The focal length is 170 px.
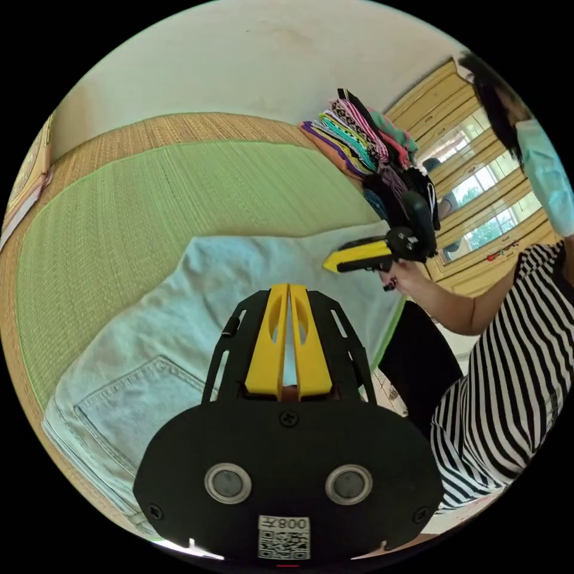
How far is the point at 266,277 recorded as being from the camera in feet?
0.978

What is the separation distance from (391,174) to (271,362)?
0.909 m

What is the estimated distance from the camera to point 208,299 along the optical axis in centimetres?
23.0

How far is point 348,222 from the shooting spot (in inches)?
19.94

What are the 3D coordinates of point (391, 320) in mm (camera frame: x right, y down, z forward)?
(287, 77, 425)

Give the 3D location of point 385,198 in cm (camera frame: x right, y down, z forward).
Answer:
(43.9, -44.1, 63.0)

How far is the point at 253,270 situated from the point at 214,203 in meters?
0.169

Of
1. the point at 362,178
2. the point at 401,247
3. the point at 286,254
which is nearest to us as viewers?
the point at 401,247

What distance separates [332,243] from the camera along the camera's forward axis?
0.411 meters

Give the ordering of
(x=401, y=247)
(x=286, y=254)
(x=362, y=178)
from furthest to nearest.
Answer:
(x=362, y=178), (x=286, y=254), (x=401, y=247)

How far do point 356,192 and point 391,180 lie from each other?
18.5cm

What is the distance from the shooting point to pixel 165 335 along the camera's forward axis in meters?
0.187

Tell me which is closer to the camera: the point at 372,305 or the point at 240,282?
the point at 240,282

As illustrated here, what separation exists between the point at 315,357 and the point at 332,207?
1.743 ft

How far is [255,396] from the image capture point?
6.2 centimetres

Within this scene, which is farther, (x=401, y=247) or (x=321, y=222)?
(x=321, y=222)

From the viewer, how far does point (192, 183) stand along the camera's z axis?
280 millimetres

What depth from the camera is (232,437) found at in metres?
0.041

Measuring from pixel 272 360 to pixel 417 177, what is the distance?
1376 mm

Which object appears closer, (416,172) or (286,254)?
(286,254)

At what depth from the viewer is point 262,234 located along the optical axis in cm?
32.7

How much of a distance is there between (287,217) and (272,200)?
58mm

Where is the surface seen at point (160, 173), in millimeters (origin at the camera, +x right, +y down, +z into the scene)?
(-290, -270, 247)
